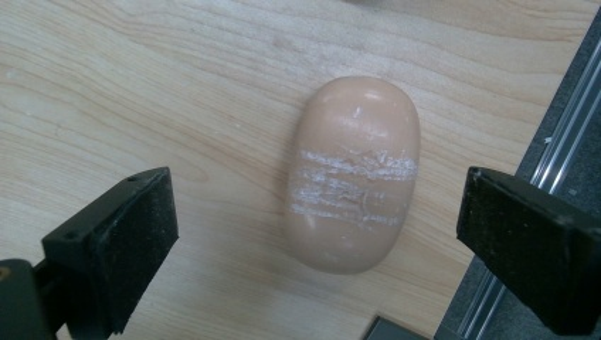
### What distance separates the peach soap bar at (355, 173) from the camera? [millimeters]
128 mm.

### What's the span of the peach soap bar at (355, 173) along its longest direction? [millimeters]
87 mm.

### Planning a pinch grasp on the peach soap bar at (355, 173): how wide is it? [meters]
0.055 m.

